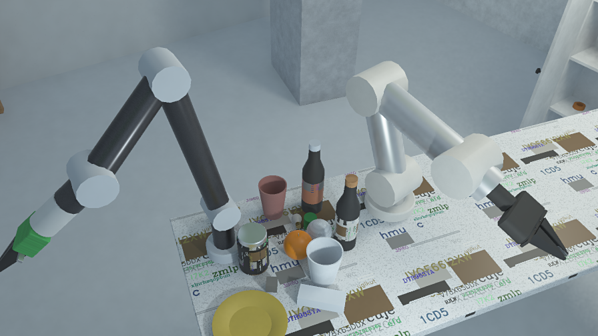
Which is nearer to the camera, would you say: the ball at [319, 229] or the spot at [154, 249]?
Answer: ball at [319, 229]
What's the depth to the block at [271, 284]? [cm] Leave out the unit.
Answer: 120
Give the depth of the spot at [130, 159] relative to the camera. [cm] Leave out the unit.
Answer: 262
